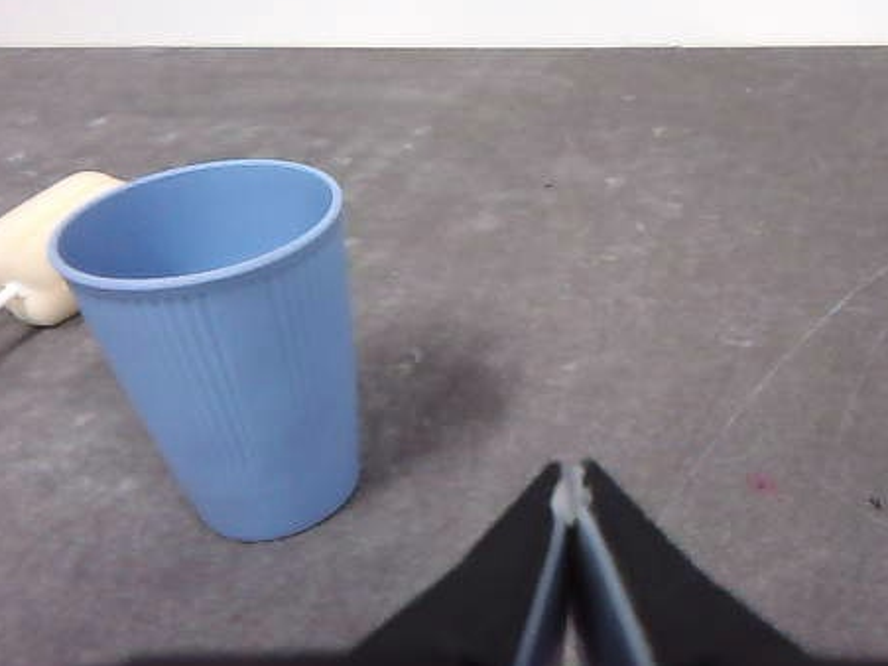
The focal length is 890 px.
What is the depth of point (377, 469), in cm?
32.2
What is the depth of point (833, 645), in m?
0.248
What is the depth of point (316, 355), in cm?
26.9
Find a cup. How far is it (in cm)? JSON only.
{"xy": [223, 351], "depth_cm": 24.3}
